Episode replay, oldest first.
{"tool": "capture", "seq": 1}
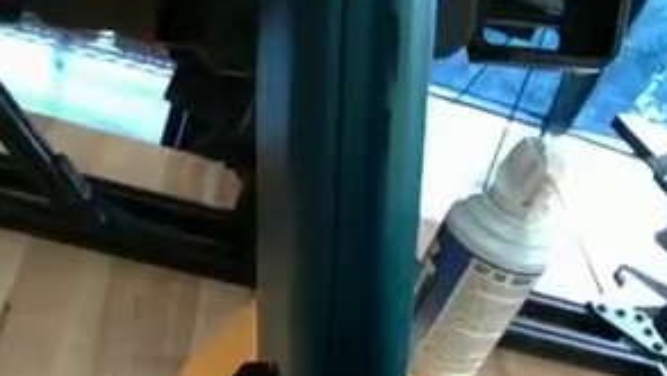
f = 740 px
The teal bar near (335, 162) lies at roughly 7 centimetres from the camera.
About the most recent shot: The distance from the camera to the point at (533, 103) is 386 centimetres.
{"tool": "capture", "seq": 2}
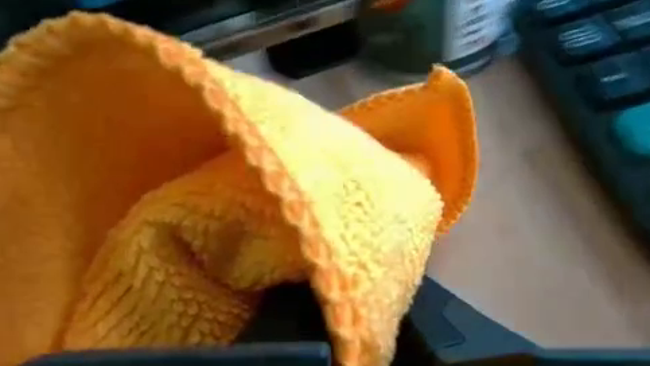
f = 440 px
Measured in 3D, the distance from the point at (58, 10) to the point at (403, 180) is 10 centimetres.
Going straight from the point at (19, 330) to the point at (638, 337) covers 14 centimetres.
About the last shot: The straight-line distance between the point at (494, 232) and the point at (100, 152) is 10 centimetres.
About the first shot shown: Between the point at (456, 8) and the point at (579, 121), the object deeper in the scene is the point at (579, 121).
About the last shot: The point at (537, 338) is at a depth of 11 centimetres.
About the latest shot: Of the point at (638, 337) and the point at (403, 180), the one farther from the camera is the point at (638, 337).
